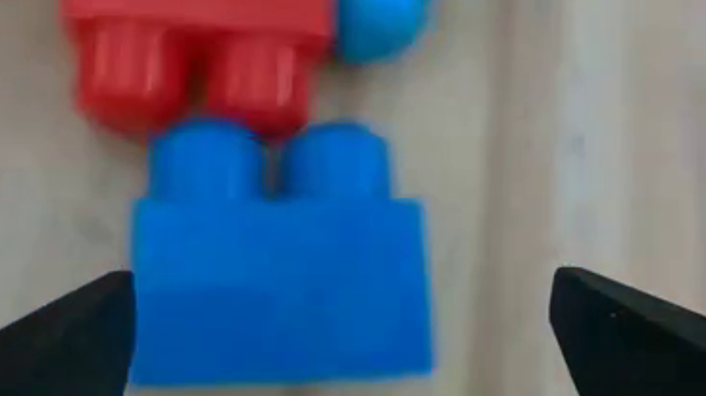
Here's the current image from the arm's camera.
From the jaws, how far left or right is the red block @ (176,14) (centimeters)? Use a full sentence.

Measured left/right from the fingertips, the red block @ (176,14) sits 3.6 centimeters left.

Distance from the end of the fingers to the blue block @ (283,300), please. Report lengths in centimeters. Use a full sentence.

The gap between the jaw tips and the blue block @ (283,300) is about 2.8 centimeters.

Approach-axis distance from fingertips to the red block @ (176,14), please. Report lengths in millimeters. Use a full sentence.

Along the gripper's pointing direction, the red block @ (176,14) lies ahead of the fingertips by 58 millimeters.

